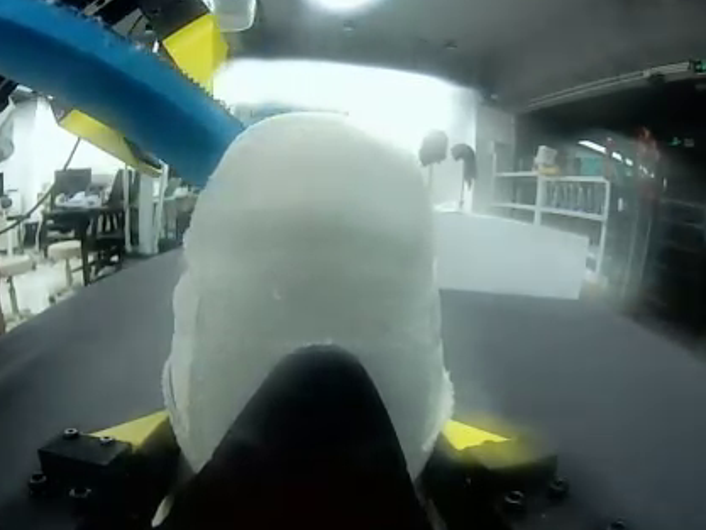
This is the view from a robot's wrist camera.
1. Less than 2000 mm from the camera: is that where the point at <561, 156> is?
no
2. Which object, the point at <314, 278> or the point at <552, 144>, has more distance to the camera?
the point at <552, 144>
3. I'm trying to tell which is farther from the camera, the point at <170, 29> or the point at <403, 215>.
the point at <170, 29>
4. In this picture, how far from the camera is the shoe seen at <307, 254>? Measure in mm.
roughly 70 mm
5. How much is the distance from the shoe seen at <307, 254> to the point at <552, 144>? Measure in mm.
roughly 5438 mm
